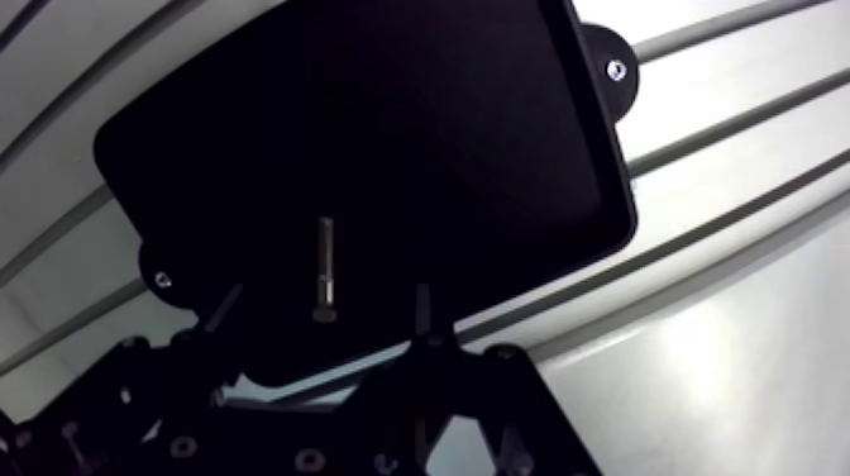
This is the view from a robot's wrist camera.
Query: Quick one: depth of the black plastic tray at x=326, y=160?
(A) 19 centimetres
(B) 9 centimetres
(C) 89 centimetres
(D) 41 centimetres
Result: A
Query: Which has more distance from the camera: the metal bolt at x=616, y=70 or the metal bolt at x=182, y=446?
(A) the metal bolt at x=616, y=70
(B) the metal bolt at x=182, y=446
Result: A
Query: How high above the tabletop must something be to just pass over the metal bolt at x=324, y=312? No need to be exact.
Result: 2 centimetres
